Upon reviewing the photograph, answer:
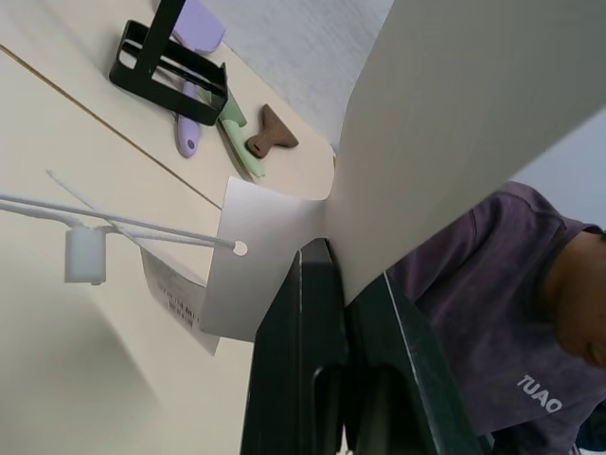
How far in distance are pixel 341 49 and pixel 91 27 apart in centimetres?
41.7

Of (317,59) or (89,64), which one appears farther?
(317,59)

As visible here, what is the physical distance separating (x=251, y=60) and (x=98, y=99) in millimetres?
371

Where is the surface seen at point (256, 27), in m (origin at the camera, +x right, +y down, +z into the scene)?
(-0.061, -0.292, 0.543)

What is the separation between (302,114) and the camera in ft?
2.176

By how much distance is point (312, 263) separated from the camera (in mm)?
76

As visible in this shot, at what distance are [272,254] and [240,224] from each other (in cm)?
1.2

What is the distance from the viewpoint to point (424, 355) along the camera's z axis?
0.061 metres

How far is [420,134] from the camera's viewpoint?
0.221 feet

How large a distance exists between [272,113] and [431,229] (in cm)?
44.3

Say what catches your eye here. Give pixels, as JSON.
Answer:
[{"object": "person", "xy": [492, 283]}]

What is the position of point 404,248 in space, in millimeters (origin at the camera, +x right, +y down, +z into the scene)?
(18, 4, 62)

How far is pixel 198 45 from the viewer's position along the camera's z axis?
1.298ft

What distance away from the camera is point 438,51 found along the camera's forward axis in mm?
70

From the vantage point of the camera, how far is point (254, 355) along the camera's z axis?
6.2 centimetres

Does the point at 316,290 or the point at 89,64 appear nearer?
the point at 316,290

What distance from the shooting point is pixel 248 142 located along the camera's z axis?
0.390 metres

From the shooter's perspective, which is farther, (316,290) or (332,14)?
(332,14)
